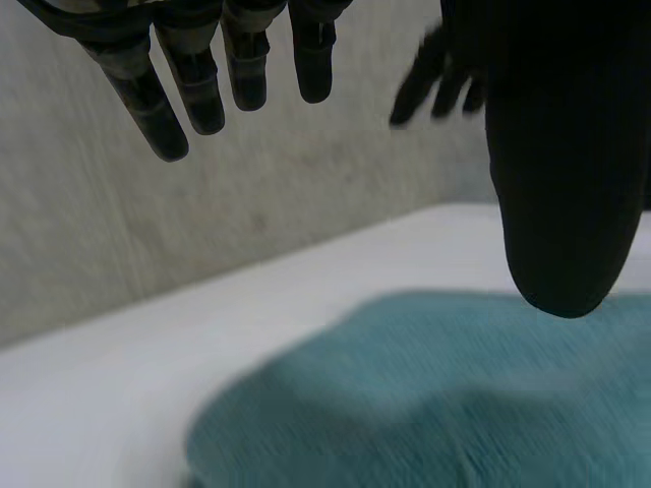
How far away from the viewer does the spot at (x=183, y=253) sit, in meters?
0.622 meters, roughly.
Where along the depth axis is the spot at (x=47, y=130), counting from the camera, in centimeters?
Close to 51.2 centimeters.
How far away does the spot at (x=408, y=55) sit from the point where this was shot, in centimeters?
Close to 81.4 centimeters.
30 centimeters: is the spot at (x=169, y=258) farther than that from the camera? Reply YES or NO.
YES
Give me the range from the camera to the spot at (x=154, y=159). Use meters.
That's 0.584 meters.
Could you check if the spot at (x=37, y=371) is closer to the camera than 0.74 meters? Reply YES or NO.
YES
